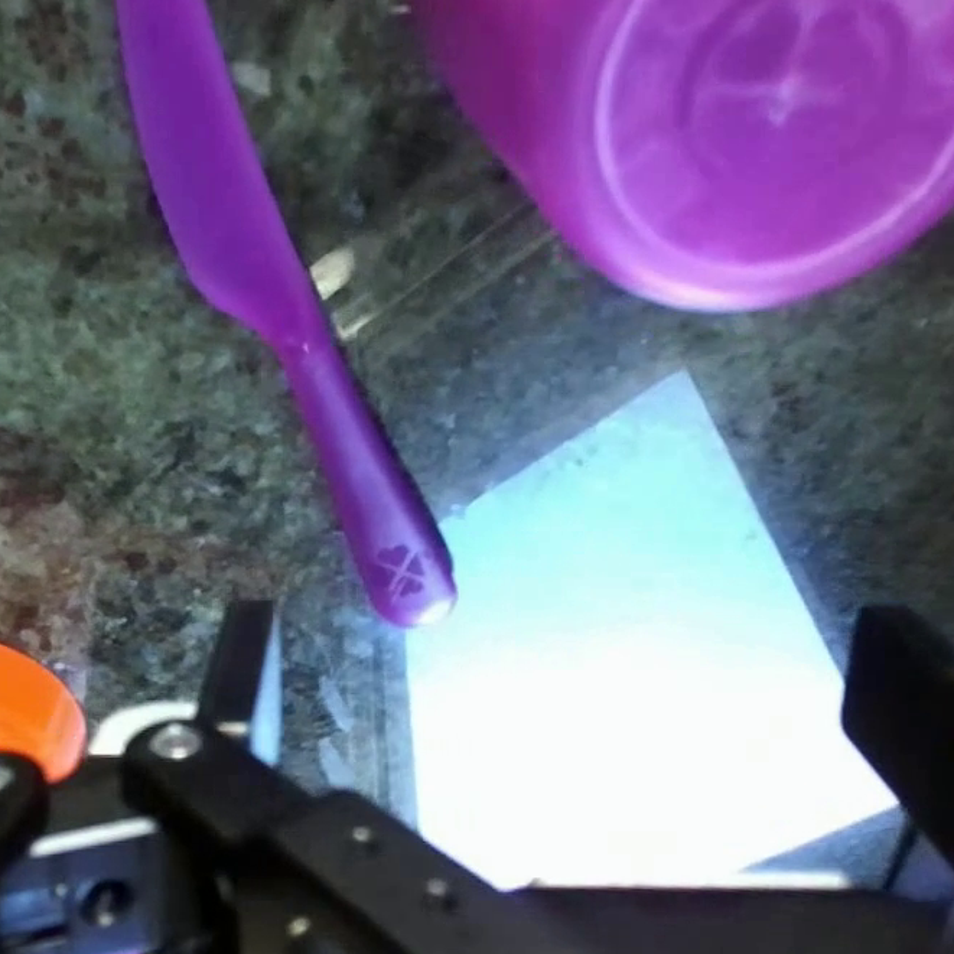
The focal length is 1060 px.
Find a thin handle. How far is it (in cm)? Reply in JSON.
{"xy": [394, 543], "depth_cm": 26.0}
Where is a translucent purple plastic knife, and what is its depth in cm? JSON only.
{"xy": [247, 272], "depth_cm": 21.4}
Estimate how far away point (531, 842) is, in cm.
36.1
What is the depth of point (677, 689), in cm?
30.9
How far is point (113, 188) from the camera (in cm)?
20.5
